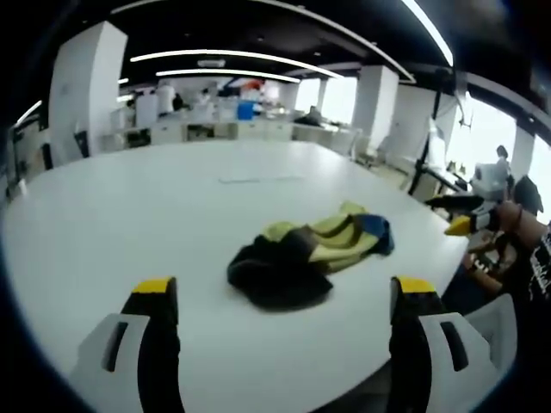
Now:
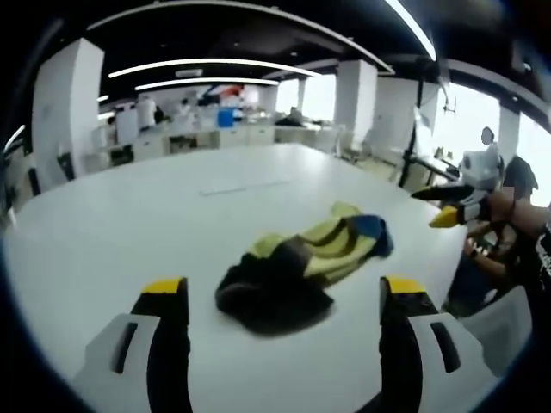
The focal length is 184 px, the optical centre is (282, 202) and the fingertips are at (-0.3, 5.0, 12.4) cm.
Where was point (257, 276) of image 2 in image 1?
[267, 257]
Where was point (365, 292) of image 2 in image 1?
[365, 283]
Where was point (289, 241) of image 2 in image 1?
[299, 229]
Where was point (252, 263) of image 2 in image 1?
[264, 245]
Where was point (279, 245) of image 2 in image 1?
[289, 232]
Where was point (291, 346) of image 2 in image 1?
[292, 323]
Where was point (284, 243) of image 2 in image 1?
[294, 231]
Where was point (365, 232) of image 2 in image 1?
[369, 230]
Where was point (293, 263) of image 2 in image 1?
[300, 249]
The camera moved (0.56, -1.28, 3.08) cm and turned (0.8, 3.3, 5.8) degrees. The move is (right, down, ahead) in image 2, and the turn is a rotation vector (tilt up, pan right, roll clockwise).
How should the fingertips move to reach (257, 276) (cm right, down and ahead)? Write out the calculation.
Same point in image 1: (267, 257)
Lens distortion: too large to triangulate
Depth by eye ≈ 22.7 cm
Right of the camera ≈ -3.3 cm
Down from the camera ≈ 9.8 cm
From the fingertips = (right, down, depth) - fingertips = (-3.3, 9.8, 22.7) - (-0.3, 5.0, 12.4) = (-3.0, 4.8, 10.3) cm
If I closed now, would that point be between the fingertips? no
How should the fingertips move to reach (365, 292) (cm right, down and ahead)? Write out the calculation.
Same point in image 1: (365, 283)
Lens distortion: too large to triangulate
Depth by eye ≈ 24.3 cm
Right of the camera ≈ 13.1 cm
Down from the camera ≈ 14.1 cm
From the fingertips = (right, down, depth) - fingertips = (13.1, 14.1, 24.3) - (-0.3, 5.0, 12.4) = (13.4, 9.1, 11.9) cm
If I closed now, would that point be between the fingertips? no
